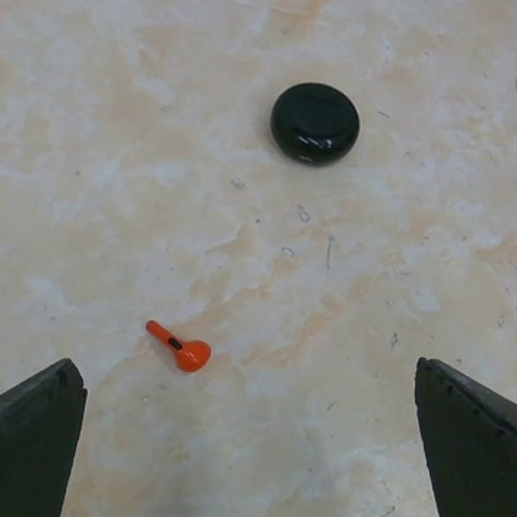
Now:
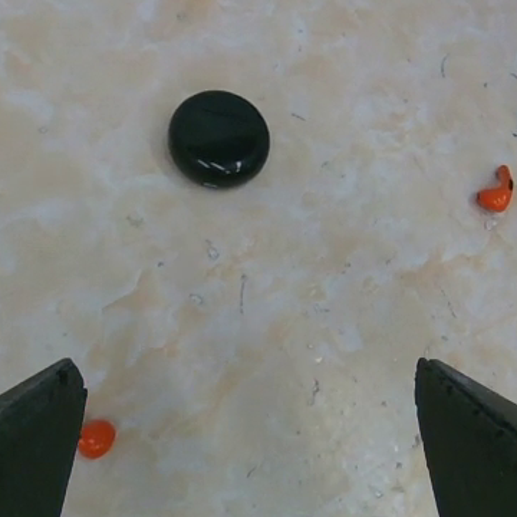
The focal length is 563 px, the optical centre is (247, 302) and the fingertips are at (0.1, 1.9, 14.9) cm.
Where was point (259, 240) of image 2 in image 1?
[345, 209]
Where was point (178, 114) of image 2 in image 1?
[281, 99]
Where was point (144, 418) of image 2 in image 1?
[235, 346]
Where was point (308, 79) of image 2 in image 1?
[393, 85]
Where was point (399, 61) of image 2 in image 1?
[477, 76]
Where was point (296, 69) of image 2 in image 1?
[383, 77]
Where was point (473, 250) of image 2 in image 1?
out of view
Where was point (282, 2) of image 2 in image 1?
[372, 25]
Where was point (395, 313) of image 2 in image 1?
[471, 283]
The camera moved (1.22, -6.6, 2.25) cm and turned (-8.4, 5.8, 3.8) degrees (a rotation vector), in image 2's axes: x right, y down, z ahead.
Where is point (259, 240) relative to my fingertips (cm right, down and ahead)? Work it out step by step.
In image 1: (345, 209)
Lens distortion: small
Without the rotation = (345, 209) rotated by (8.4, -5.8, -3.8) degrees = (280, 118)
Disparity in y = 118 - 240 = -122 px
Pixels from centre = 118 - 302 = -184 px
Depth = (focal length * move down - pixels from centre * move ahead) / disparity = (563 * (-6.6) - (-184) * 2.25) / (-122) = (-3715.8 - (-414)) / (-122) = -3301.8 / (-122) = 27.1 cm
Right of the camera = (x - centre x) * depth / focal length = (259 - 247) * 27.1 / 563 = 0.6 cm
Down from the camera = (y - centre y) * depth / focal length = (240 - 302) * 27.1 / 563 = -3.0 cm
From the fingertips = (right, down, depth) - fingertips = (0.6, -3.0, 27.1) - (0.1, 1.9, 14.9) = (0.5, -4.9, 12.2) cm
Between the fingers? no
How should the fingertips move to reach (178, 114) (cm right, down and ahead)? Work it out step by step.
In image 1: (281, 99)
Lens distortion: small
Without the rotation = (281, 99) rotated by (8.4, -5.8, -3.8) degrees = (207, 0)
Disparity in y = 0 - 114 = -114 px
Pixels from centre = 0 - 302 = -302 px
Depth = (focal length * move down - pixels from centre * move ahead) / disparity = (563 * (-6.6) - (-302) * 2.25) / (-114) = (-3715.8 - (-679.5)) / (-114) = -3036.3 / (-114) = 26.6 cm
Right of the camera = (x - centre x) * depth / focal length = (178 - 247) * 26.6 / 563 = -3.3 cm
Down from the camera = (y - centre y) * depth / focal length = (114 - 302) * 26.6 / 563 = -8.9 cm
From the fingertips = (right, down, depth) - fingertips = (-3.3, -8.9, 26.6) - (0.1, 1.9, 14.9) = (-3.4, -10.8, 11.7) cm
Between the fingers? no
